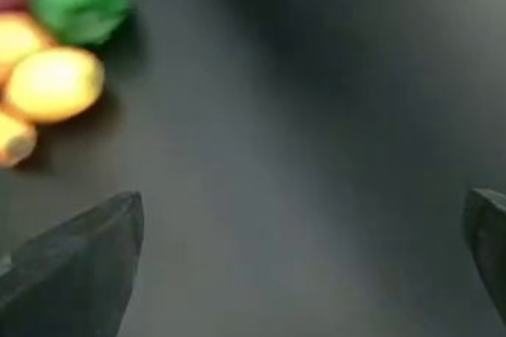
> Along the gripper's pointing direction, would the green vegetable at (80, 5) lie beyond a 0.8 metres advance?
no
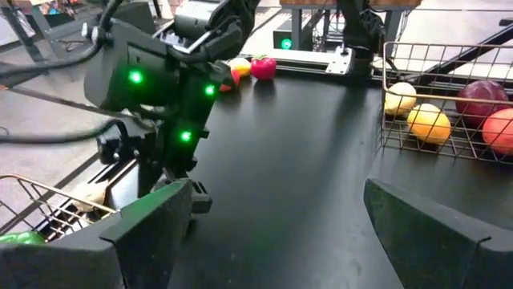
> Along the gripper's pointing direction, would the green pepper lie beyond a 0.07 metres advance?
yes
